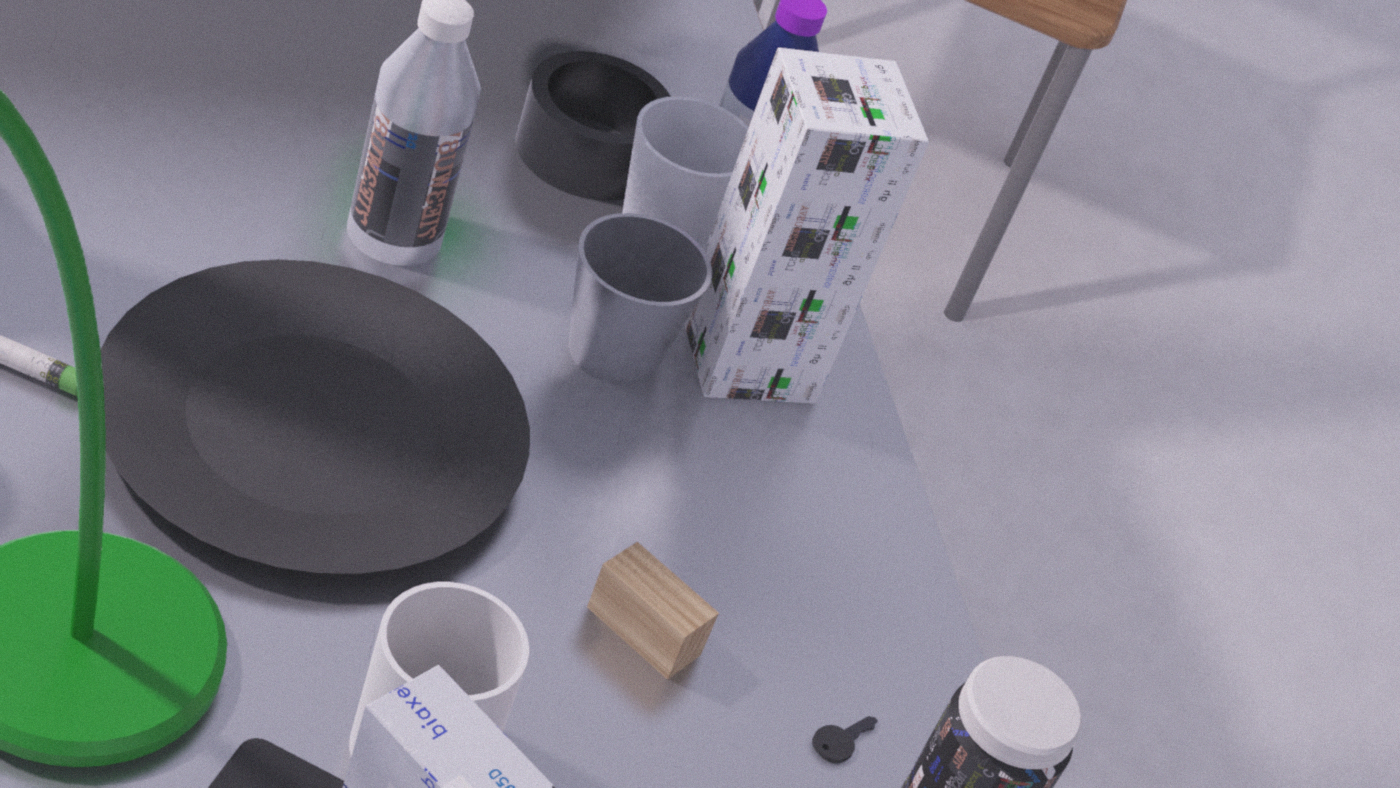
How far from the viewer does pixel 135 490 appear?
3.791 feet

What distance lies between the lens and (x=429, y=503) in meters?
1.214

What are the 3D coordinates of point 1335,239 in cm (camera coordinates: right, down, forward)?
(92.1, -22.4, 321.6)

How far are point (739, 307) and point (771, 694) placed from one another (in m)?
0.238

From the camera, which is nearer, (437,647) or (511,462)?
(437,647)

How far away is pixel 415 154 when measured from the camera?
51.28 inches

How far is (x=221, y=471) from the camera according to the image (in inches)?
47.13

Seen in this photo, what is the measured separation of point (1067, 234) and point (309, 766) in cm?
212.5

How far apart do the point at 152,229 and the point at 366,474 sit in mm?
225

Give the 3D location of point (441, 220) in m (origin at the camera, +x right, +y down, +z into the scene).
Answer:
(-0.158, -0.106, 1.353)

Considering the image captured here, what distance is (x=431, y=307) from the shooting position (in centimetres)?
131.9

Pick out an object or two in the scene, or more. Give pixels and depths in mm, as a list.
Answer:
- block (652,609): 1169 mm
- key (840,739): 1182 mm

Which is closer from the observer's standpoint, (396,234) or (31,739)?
(31,739)

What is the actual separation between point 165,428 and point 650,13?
0.584 metres

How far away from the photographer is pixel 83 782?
1041 millimetres

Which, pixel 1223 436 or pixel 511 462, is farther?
pixel 1223 436

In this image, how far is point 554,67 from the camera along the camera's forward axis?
1.471 meters

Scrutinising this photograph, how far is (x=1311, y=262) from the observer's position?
3.156 meters
